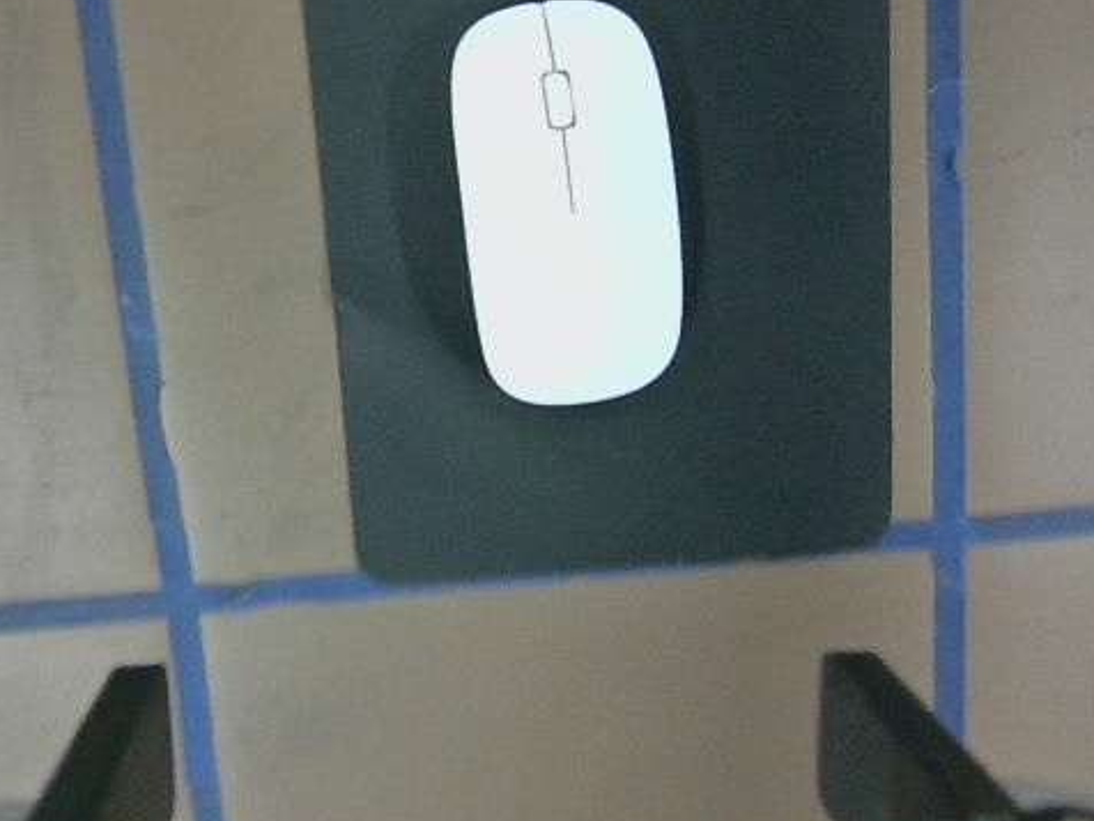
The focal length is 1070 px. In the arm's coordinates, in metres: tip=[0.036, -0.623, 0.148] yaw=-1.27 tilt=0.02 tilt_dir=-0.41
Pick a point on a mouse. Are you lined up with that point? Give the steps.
Mouse: at (566, 162)
Where the gripper would land: (445, 435)
Offset right in the picture: about 0.033 m
Offset up in the picture: about 0.079 m
Picture right, in the arm's axes = (cos(yaw), sin(yaw)) = (cos(-1.27), sin(-1.27)) = (0.296, -0.955)
Picture up, in the arm's axes = (-sin(yaw), cos(yaw)) = (0.955, 0.296)
Move = offset right * picture right + offset up * picture up = 0.033 * (0.296, -0.955) + 0.079 * (0.955, 0.296) = (0.085, -0.008) m
New position = tip + move = (0.036, -0.623) + (0.085, -0.008) = (0.121, -0.631) m
Distance to move = sqrt(0.085^2 + (-0.008)^2) = 0.085 m
Lined up (within 0.02 m)? 0.085 >= 0.02, so no
